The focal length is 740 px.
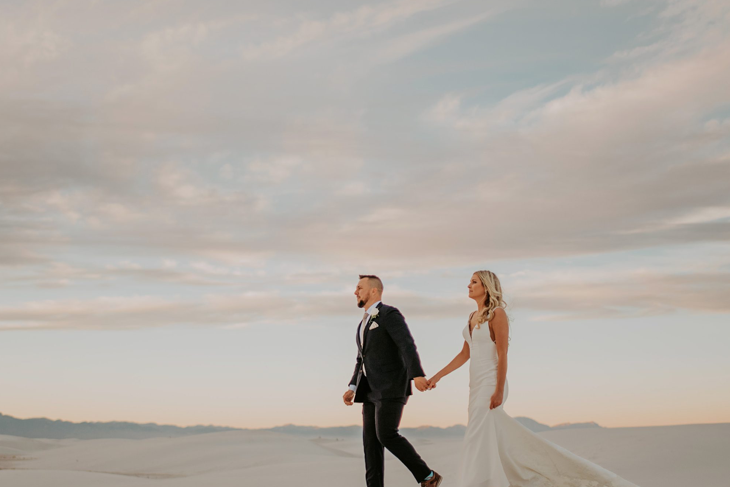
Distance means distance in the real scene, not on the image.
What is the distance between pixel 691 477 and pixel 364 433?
740 centimetres

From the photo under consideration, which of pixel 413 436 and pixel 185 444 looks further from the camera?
pixel 413 436

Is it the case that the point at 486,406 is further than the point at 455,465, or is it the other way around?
the point at 455,465

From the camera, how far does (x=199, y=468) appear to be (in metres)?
23.8

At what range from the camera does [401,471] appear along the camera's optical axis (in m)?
14.2

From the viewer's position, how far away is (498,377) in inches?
267

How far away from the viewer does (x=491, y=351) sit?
6876 mm

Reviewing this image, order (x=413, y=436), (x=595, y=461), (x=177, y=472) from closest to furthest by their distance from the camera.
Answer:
1. (x=595, y=461)
2. (x=177, y=472)
3. (x=413, y=436)

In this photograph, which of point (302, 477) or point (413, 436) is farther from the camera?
point (413, 436)

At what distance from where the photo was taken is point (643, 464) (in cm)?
1288

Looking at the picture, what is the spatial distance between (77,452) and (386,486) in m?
24.0

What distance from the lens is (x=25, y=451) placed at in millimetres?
44108

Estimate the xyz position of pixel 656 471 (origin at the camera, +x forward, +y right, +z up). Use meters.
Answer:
(12.50, 4.96, -3.89)

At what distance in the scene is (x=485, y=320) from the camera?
6.89 meters

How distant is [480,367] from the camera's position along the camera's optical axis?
22.7 feet

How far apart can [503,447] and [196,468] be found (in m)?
19.3

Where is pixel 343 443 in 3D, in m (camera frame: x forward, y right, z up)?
(39.22, -1.15, -10.66)

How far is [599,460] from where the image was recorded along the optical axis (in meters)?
13.6

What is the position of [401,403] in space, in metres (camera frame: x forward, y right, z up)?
(7.10, 0.35, -1.55)

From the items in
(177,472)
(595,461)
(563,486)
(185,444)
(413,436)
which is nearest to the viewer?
(563,486)

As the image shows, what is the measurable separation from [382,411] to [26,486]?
11862mm

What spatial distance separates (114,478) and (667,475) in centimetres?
1199

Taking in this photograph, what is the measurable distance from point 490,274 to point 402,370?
1252mm
